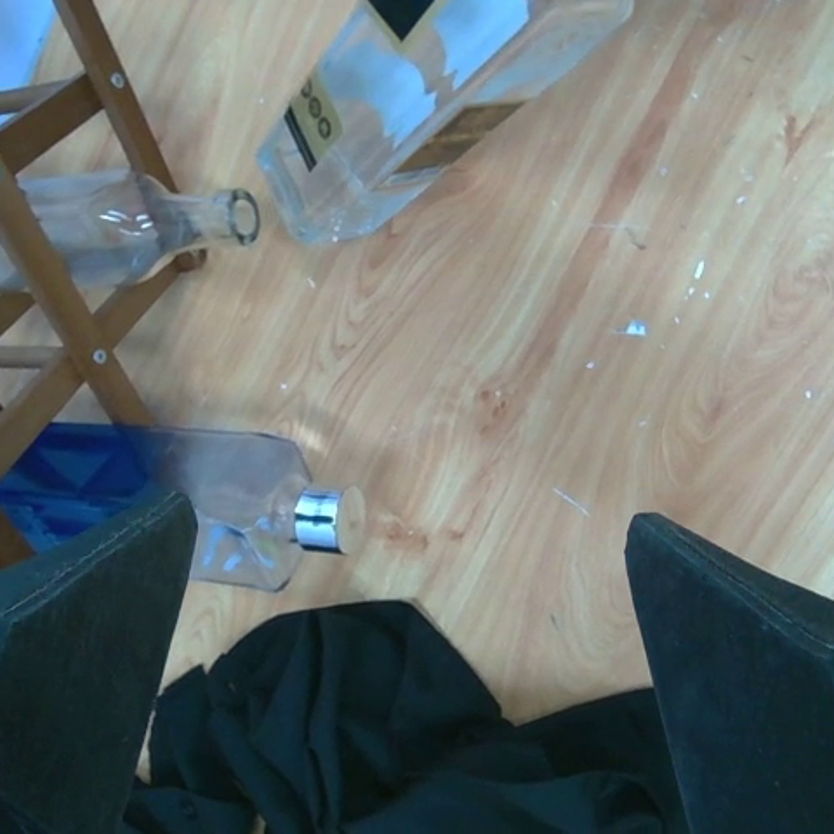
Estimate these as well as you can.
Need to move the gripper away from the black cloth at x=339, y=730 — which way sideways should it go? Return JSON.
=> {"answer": "right"}
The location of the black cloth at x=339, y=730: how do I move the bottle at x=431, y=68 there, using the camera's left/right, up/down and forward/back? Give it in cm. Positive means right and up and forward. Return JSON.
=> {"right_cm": -4.4, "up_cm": -29.5, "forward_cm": 7.0}
